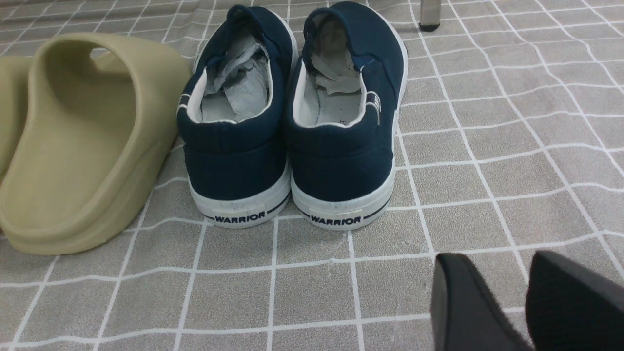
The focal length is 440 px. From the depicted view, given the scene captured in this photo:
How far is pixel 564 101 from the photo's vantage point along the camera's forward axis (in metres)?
0.365

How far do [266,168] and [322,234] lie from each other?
2.24 inches

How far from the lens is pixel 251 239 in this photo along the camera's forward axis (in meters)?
0.288

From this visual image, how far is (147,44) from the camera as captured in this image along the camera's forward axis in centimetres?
38.3

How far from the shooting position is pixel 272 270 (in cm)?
26.8

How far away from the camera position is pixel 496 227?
0.276 meters

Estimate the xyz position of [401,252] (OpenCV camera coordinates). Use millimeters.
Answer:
(54, 44, 269)

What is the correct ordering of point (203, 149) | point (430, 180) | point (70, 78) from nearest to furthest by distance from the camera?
point (203, 149)
point (430, 180)
point (70, 78)

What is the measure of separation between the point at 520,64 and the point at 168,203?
0.334 metres

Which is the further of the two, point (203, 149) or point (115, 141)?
point (115, 141)

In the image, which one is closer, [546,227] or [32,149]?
[546,227]

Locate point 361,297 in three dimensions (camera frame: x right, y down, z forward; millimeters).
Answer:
(28, 66, 249)

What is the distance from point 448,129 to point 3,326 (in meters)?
0.328

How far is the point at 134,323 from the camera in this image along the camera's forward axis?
249mm

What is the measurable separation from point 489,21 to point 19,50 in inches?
21.70

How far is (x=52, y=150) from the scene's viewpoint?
333 mm

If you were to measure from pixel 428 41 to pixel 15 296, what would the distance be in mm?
419

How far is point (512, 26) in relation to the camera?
0.467 metres

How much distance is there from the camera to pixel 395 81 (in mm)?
299

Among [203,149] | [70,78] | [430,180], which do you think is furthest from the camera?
[70,78]

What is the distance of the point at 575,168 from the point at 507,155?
0.145 ft

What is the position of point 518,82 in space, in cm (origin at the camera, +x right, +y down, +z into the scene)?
(18.2, -8.5, 39.0)
